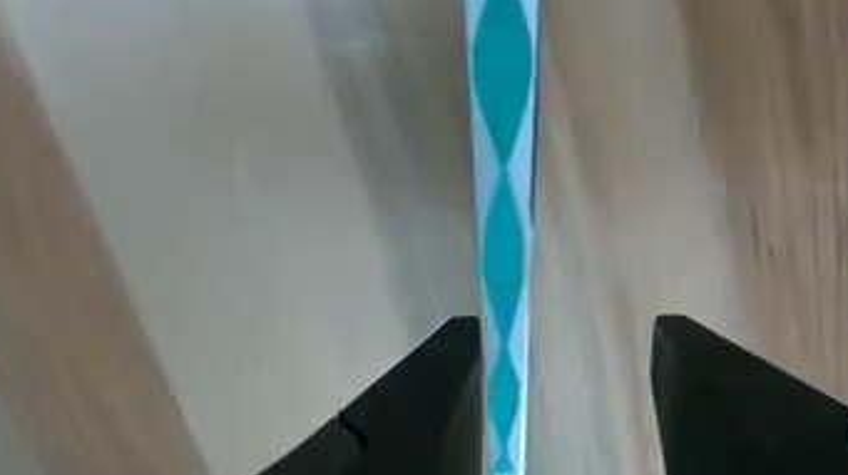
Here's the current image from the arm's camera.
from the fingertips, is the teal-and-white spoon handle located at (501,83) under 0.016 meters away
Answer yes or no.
no
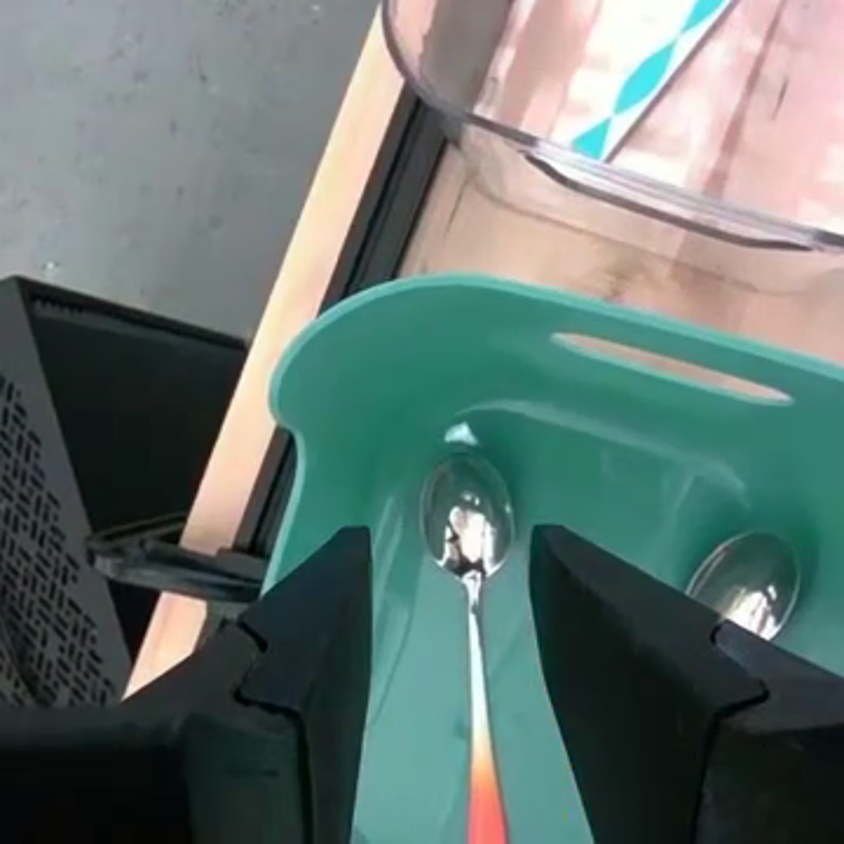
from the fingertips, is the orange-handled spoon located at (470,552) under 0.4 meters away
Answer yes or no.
yes
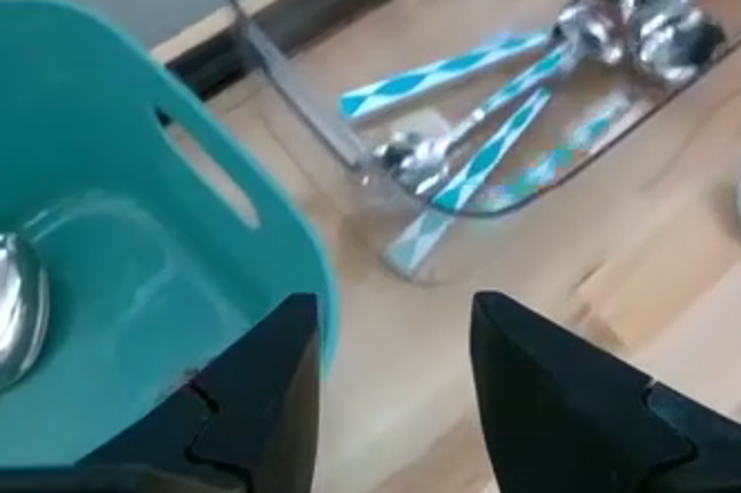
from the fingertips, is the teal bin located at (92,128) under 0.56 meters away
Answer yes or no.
yes
